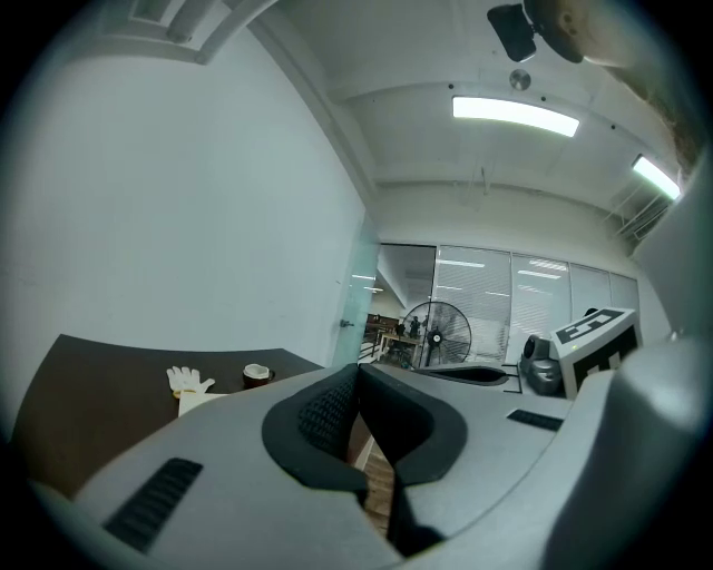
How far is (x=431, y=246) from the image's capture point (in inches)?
106.17

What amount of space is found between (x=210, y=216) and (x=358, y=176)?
2442 mm

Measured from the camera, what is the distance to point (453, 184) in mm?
2682

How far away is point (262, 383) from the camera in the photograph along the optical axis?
20.99 inches

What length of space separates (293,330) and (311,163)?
4.241ft

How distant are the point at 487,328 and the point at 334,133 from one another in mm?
3438

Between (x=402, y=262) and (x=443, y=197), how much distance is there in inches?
57.82

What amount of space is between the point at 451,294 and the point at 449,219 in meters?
1.316

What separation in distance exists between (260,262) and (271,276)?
123mm

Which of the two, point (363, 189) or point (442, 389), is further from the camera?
point (363, 189)

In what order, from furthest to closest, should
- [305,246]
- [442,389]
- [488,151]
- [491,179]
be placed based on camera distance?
[491,179] > [488,151] > [305,246] > [442,389]

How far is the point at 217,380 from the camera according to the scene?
468 mm

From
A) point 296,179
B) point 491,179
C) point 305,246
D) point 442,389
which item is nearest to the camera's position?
point 442,389

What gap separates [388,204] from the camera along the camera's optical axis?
10.093 feet

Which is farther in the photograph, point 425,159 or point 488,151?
point 425,159

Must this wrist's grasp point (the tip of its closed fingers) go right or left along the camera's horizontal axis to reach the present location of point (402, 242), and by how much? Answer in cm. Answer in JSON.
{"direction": "right", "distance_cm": 78.2}

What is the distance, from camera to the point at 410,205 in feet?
9.608

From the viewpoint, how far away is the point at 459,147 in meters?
1.911

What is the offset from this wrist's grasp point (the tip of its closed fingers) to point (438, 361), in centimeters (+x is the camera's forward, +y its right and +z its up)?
(163.3, 92.5, -83.1)

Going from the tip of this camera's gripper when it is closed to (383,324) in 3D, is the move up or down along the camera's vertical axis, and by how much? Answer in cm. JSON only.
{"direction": "down", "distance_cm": 79.3}

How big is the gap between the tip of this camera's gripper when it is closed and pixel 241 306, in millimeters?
951

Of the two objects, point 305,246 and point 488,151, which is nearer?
point 305,246

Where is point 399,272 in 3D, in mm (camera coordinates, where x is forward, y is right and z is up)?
(3298, 833, 254)

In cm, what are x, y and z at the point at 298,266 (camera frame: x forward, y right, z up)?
(119.0, -43.5, 13.4)

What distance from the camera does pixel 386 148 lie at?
229.9cm

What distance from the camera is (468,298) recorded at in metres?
2.334

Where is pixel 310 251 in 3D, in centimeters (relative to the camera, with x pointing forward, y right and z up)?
(129.2, -37.4, 26.9)
